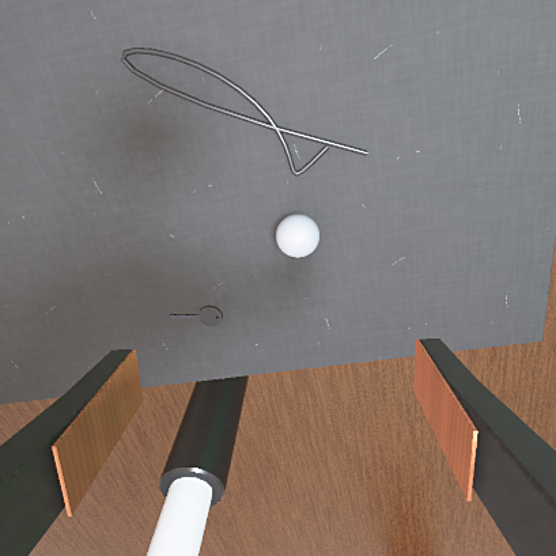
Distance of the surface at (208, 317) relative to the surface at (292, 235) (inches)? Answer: 6 inches.
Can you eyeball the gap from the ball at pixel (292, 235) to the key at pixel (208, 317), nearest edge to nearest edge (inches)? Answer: 4 inches.
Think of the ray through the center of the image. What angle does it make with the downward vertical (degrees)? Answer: 31°.
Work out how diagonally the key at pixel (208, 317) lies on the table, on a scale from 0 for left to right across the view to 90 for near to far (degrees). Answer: 12°.
